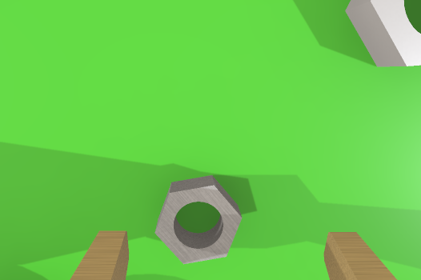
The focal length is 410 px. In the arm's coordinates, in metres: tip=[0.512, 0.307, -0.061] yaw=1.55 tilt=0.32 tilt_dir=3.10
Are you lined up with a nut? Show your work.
Nut: pixel (198, 241)
Going straight down, the gripper lands at: (224, 228)
Offset right in the image ≈ -0.008 m
Offset up in the image ≈ -0.008 m
Image right, in the arm's axes = (cos(yaw), sin(yaw)) = (cos(1.55), sin(1.55)) = (0.021, 1.000)
Image up, in the arm's axes = (-sin(yaw), cos(yaw)) = (-1.000, 0.021)
Move = offset right · image right + offset up · image up = -0.008 · (0.021, 1.000) + (-0.008) · (-1.000, 0.021) = (0.008, -0.008) m
Goal = tip + move = (0.512, 0.307) + (0.008, -0.008) = (0.520, 0.299) m
Length of the move = √(0.008² + (-0.008)²) = 0.011 m
Lined up (within 0.02 m)? 0.011 < 0.02, so yes
